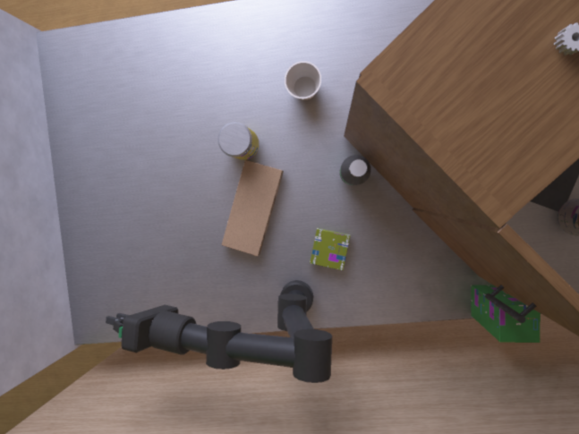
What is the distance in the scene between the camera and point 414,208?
1056mm

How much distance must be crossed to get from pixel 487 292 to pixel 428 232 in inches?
6.89

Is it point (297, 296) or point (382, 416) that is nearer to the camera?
point (382, 416)

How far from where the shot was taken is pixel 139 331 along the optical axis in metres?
0.788

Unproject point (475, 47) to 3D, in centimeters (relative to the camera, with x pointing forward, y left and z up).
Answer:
(51.6, -19.8, 18.1)

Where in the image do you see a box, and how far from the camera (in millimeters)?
(252, 208), 1082 millimeters

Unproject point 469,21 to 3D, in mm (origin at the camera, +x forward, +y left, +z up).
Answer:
(515, -192, 208)

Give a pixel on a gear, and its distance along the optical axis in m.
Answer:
(572,38), 0.507 m

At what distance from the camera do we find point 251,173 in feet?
3.534

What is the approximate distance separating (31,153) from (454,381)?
3.474 feet

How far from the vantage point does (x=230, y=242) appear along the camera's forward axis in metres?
1.091

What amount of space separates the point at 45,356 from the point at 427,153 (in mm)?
962

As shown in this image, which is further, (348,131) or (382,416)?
(348,131)

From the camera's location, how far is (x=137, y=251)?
1150 millimetres

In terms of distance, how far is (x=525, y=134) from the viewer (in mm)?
517

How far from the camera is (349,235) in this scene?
1074 millimetres

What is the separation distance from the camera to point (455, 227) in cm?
75.8

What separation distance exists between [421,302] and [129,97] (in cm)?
83.8

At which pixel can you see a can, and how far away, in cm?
(238, 140), 100.1 cm
